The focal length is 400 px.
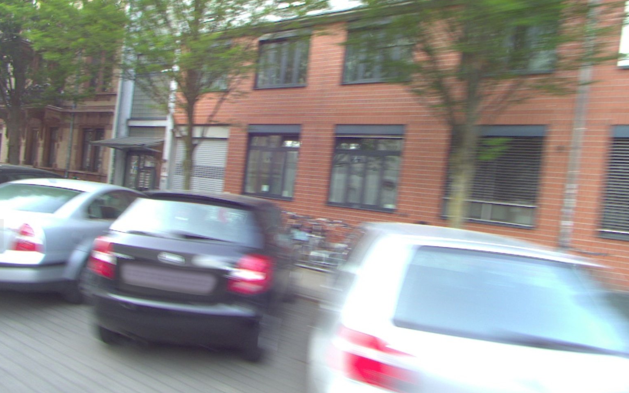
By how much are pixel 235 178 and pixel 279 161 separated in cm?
309

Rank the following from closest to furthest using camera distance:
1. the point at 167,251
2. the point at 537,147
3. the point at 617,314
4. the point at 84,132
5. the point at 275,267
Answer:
the point at 617,314
the point at 167,251
the point at 275,267
the point at 537,147
the point at 84,132

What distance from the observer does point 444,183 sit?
11.3 metres

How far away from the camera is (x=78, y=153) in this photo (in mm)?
20616

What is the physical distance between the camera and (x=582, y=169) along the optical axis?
9.66 m

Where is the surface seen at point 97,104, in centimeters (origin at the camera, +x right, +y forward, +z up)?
(-1062, 1997, 432)

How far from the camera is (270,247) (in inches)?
151

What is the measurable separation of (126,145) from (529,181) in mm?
14256

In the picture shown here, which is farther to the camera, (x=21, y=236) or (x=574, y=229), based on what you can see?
(x=574, y=229)

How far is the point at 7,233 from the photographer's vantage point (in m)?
4.05

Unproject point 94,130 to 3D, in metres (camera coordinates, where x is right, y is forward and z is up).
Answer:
(-10.85, 20.07, 3.11)

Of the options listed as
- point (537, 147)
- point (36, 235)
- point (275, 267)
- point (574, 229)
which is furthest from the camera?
point (537, 147)

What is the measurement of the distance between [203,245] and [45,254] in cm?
208

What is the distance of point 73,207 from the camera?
4815 millimetres

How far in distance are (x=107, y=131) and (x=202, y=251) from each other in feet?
61.4

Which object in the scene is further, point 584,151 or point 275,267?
point 584,151

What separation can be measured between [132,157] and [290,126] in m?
9.58

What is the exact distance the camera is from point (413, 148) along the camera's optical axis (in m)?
11.8

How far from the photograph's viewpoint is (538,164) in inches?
403

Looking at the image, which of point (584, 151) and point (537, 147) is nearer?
point (584, 151)

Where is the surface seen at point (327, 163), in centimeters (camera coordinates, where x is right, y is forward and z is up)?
(42, 1317, 103)

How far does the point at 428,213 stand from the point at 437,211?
0.23 metres

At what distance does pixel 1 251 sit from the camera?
158 inches
